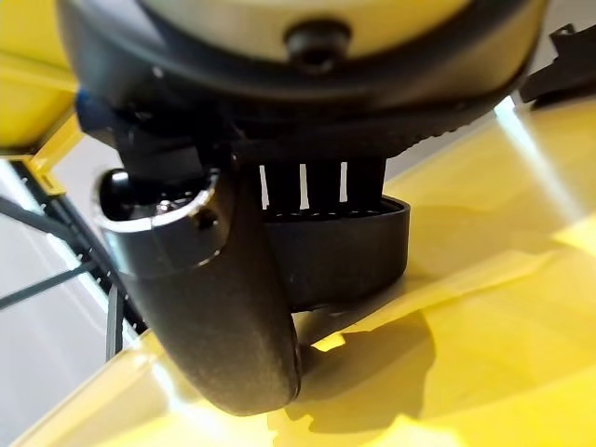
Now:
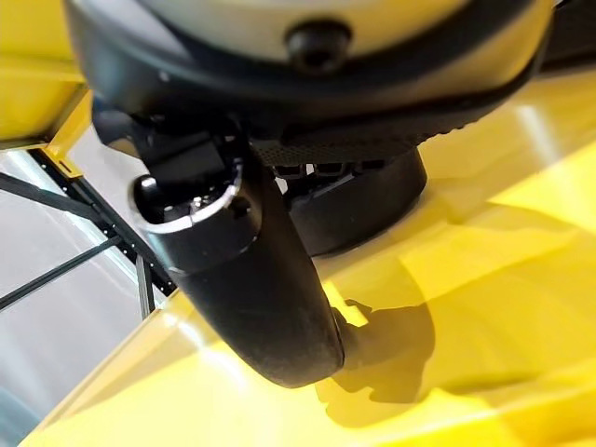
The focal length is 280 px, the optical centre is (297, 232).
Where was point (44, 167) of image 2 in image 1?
[25, 180]
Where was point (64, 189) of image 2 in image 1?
[43, 206]
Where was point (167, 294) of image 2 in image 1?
[139, 332]
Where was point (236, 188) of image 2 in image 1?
moved
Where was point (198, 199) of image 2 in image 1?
moved
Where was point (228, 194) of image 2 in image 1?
moved
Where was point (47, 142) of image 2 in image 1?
[33, 154]
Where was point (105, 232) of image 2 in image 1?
[80, 256]
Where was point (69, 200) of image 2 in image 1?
[45, 217]
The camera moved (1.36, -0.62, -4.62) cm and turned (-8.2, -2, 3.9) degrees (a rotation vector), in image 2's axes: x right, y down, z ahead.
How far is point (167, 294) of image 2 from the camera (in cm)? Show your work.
Same point in image 1: (139, 332)
Lens distortion: small
Without the rotation = (139, 332) rotated by (8.2, 2, -3.9) degrees = (163, 297)
Parallax in x = 163 - 167 = -4 px, too small to triangulate
Estimated depth ≈ 67.6 cm
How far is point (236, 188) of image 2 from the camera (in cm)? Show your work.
Same point in image 1: it moved, so can't triangulate
Estimated depth ≈ 5.5 cm
